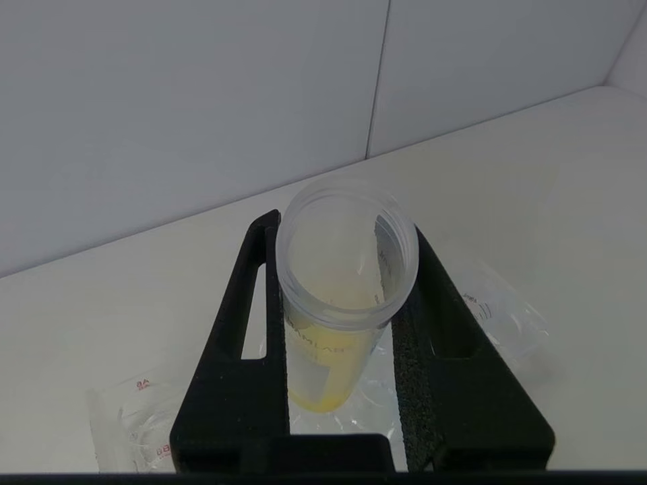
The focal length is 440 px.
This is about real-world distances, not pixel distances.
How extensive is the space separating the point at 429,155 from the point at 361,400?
301 millimetres

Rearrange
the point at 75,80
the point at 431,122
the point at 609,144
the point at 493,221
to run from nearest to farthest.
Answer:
the point at 75,80 → the point at 493,221 → the point at 431,122 → the point at 609,144

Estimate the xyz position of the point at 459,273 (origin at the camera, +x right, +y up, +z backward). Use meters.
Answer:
(0.114, -0.026, -0.376)

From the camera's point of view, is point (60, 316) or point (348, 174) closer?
point (60, 316)

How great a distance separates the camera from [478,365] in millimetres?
78

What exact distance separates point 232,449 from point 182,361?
0.26 metres

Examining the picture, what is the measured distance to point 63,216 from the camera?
1.098ft

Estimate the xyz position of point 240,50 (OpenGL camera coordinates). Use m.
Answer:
(-0.063, 0.145, -0.323)

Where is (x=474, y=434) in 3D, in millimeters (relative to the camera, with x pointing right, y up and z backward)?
(22, -29, -66)

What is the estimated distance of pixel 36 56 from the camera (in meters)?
0.26

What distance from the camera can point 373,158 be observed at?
478 mm

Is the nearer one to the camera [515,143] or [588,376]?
[588,376]

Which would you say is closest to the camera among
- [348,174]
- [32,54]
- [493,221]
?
[32,54]

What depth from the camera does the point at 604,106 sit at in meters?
0.59

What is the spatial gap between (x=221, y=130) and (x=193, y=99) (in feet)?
0.12

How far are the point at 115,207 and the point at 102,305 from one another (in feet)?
0.27

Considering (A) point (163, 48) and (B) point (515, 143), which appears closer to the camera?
(A) point (163, 48)

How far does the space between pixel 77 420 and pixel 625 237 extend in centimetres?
47.9

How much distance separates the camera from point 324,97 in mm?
392

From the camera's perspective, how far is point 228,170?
39.0 cm

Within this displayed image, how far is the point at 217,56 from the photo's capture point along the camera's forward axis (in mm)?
317

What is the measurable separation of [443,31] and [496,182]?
0.16 metres

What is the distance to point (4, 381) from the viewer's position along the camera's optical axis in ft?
0.93
